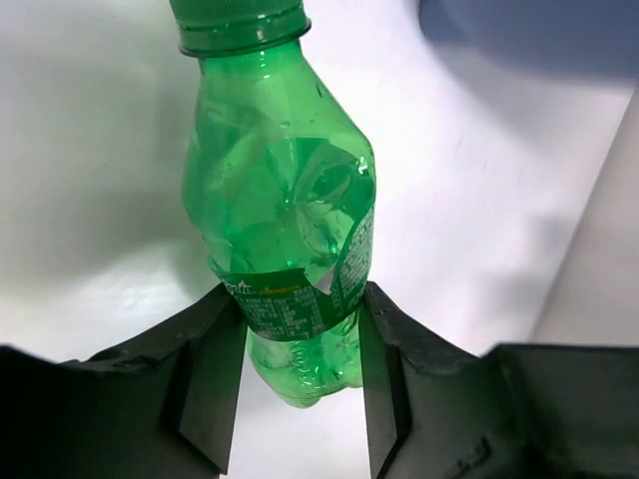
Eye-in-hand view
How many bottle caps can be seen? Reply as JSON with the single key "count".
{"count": 1}
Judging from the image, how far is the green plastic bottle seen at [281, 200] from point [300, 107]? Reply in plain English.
They're about 25 millimetres apart.
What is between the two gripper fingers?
a green plastic bottle
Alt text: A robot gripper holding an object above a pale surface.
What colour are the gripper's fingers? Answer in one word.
Black
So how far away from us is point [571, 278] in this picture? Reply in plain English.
Around 542 millimetres.
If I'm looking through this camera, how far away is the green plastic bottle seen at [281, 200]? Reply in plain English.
Depth: 105 millimetres.
